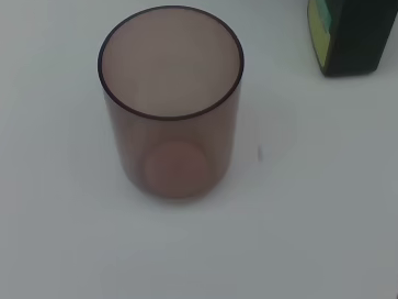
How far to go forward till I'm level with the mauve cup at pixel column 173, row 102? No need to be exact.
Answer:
25 cm.
